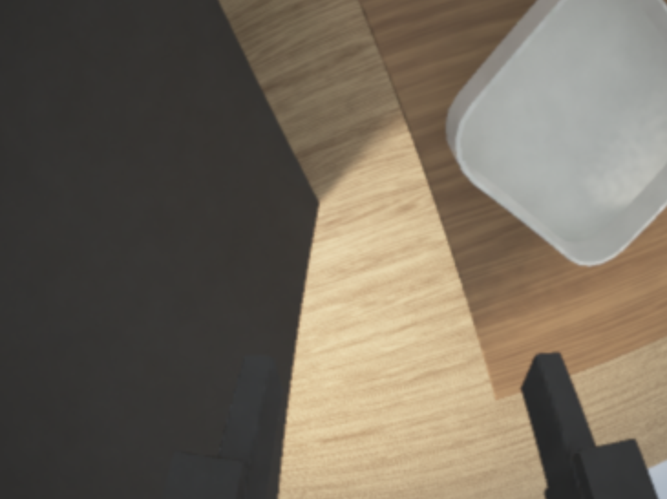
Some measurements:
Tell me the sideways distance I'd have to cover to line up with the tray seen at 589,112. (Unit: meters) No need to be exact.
right 0.17 meters
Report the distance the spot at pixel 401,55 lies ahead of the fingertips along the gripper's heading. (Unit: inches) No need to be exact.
~8 inches
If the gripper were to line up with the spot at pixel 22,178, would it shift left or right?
left
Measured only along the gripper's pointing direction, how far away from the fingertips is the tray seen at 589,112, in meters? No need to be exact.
~0.22 meters
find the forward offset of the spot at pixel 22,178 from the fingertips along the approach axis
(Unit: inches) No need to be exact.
~7 inches
